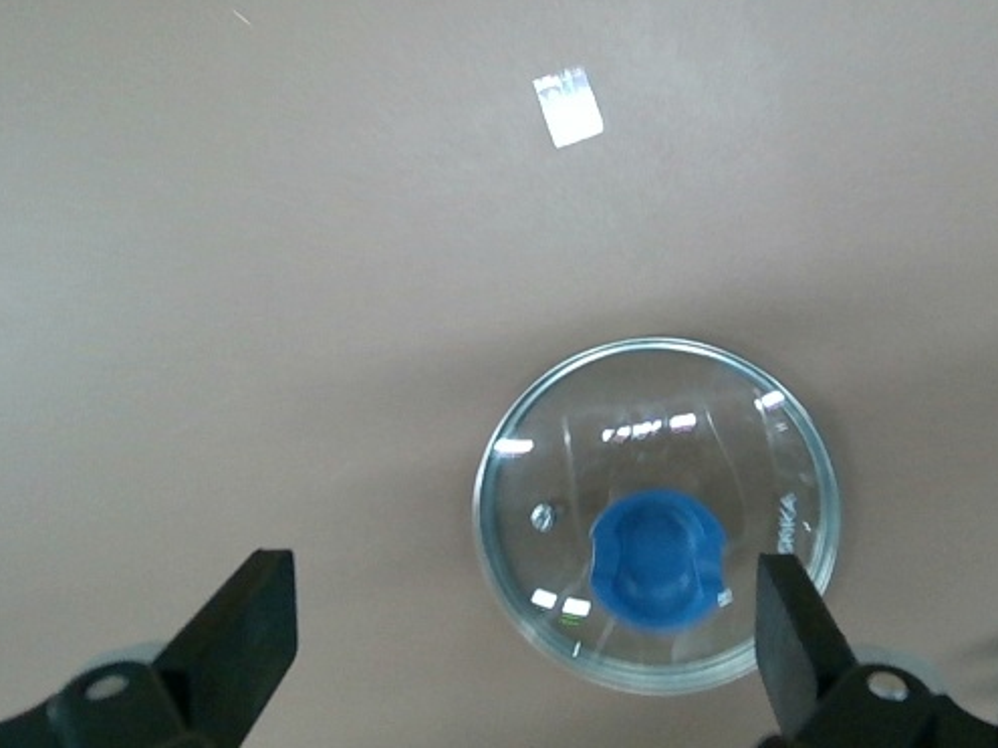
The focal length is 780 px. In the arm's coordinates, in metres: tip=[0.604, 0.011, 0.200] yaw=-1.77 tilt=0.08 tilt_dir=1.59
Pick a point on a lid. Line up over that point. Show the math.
Lid: pixel (656, 464)
Spot straight below the gripper: (589, 358)
Offset right in the image ~ 0.031 m
Offset up in the image ~ -0.051 m
Image right, in the arm's axes = (cos(yaw), sin(yaw)) = (cos(-1.77), sin(-1.77)) = (-0.198, -0.980)
Image up, in the arm's axes = (-sin(yaw), cos(yaw)) = (0.980, -0.198)
Move = offset right * image right + offset up * image up = 0.031 * (-0.198, -0.980) + (-0.051) * (0.980, -0.198) = (-0.056, -0.020) m
Target = tip + move = (0.604, 0.011) + (-0.056, -0.020) = (0.548, -0.009) m
Length of the move = sqrt((-0.056)**2 + (-0.020)**2) = 0.059 m
Lined up already (within 0.02 m)? 0.059 >= 0.02, so no
